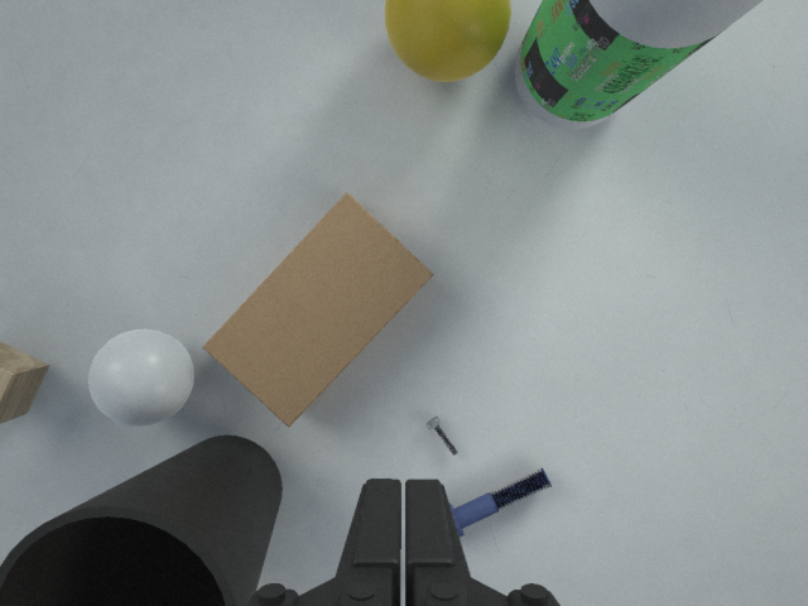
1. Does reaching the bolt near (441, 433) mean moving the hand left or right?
Right
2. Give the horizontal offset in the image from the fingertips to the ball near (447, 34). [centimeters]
Right by 1.7 centimeters
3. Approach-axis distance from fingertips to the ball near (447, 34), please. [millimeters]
79 millimeters
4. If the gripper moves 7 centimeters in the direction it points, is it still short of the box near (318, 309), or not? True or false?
True
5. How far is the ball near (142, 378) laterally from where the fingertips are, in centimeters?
Left by 10.8 centimeters
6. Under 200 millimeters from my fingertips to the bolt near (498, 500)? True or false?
True
